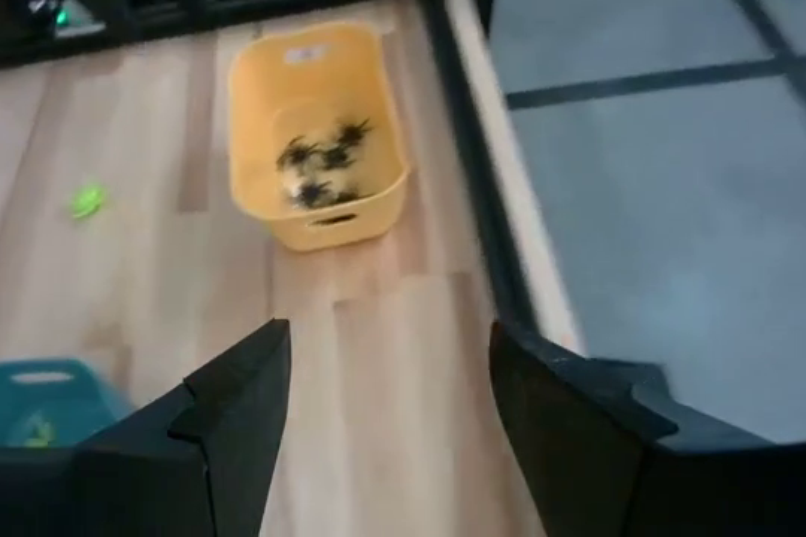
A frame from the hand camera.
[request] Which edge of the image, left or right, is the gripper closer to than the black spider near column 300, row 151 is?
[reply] right
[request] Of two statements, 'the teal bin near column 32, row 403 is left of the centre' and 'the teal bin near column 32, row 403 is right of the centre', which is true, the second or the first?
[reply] the first
